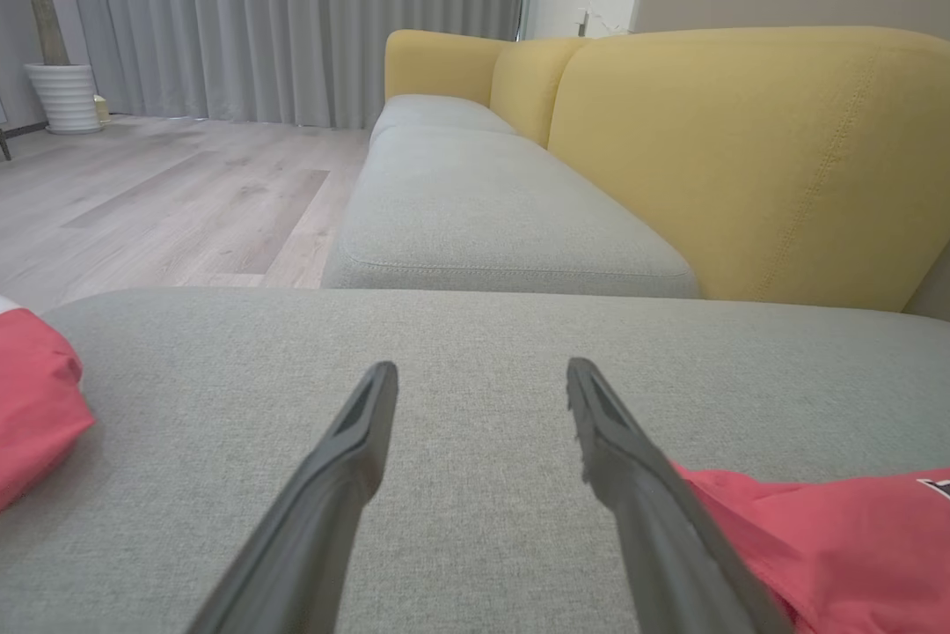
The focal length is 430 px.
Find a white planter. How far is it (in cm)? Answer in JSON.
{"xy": [62, 82], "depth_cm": 232.1}
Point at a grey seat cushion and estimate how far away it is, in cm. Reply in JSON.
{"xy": [782, 393], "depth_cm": 31.5}
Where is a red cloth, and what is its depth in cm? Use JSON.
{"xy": [4, 415], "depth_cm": 19.1}
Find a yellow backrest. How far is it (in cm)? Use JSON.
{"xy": [793, 143], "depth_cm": 55.2}
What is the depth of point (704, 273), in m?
0.71
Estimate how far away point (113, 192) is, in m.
1.66
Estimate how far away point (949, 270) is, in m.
0.62
